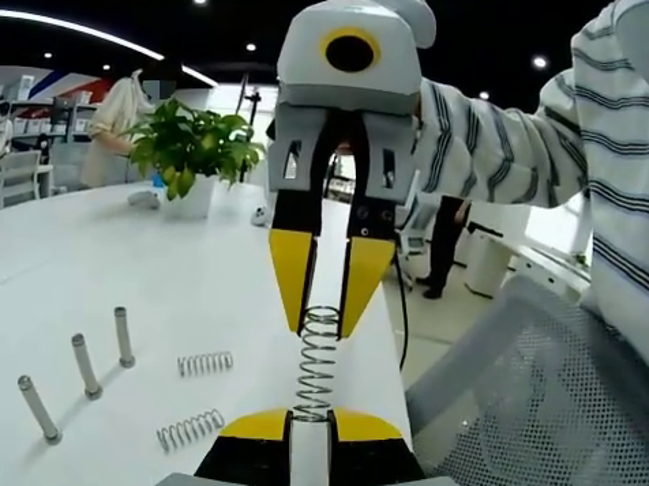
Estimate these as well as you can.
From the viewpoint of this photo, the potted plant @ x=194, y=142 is 637 mm away.
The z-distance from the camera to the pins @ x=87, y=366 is 148 mm.
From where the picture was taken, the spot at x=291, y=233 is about 133 mm away.
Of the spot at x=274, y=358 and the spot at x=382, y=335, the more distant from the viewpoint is the spot at x=382, y=335.
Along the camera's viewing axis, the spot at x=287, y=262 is 129 mm out.
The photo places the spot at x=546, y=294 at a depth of 193 mm.
